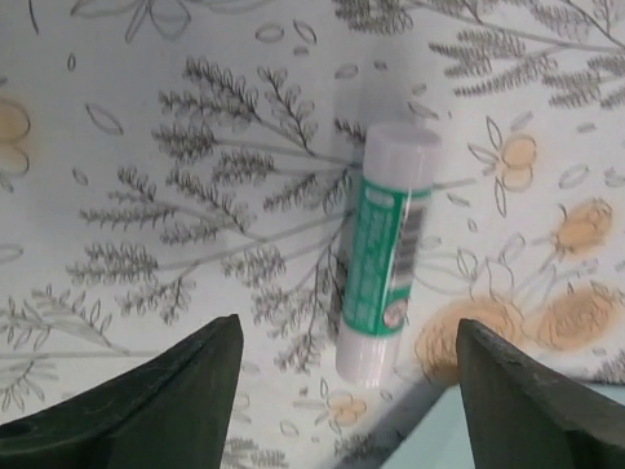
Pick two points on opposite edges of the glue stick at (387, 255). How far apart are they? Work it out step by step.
Physical size: about 1.7 cm
Opposite edges: (353, 250), (414, 260)
Apparent size = sqrt((414 - 353)^2 + (260 - 250)^2) = 62 px
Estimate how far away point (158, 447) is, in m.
0.09
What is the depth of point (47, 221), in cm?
15.1
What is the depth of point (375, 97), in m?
0.15
